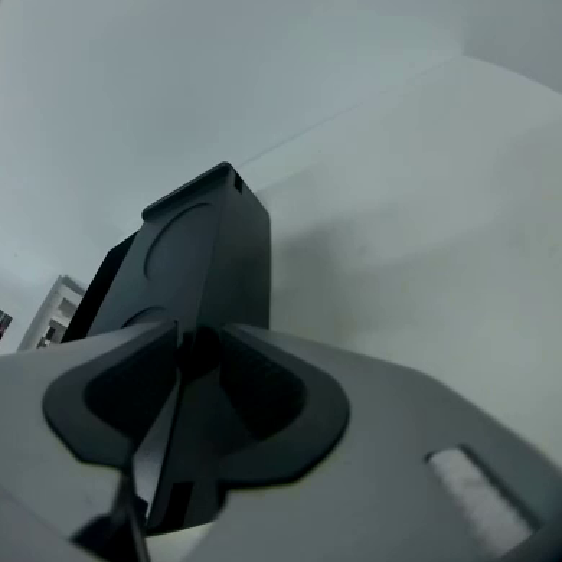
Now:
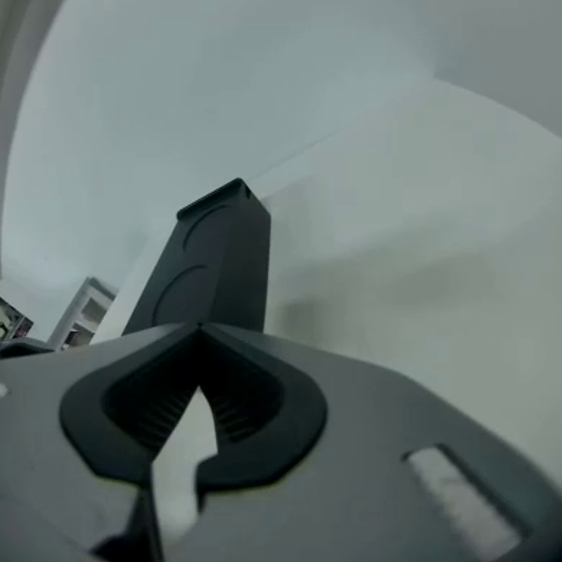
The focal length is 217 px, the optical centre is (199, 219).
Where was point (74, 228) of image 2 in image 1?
[39, 223]
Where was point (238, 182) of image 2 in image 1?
[225, 168]
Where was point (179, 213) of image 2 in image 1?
[144, 213]
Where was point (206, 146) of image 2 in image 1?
[184, 123]
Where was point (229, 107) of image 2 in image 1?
[214, 72]
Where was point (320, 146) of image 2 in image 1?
[330, 125]
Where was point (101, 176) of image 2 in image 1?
[62, 163]
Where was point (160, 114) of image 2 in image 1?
[127, 84]
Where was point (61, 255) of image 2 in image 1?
[31, 252]
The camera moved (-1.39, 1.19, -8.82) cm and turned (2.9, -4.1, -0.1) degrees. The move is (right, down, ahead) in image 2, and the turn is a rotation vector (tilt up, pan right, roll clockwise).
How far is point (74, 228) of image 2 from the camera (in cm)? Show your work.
In image 1: (39, 223)
Lens distortion: too large to triangulate
Depth by eye ≈ 75.9 cm
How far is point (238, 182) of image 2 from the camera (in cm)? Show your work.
In image 1: (225, 168)
Lens distortion: small
With the camera's turn undone = (225, 168) rotated by (-2.9, 4.1, 0.1) degrees = (241, 179)
Parallax in x = 241 - 238 = 3 px, too small to triangulate
Depth by eye ≈ 28.3 cm
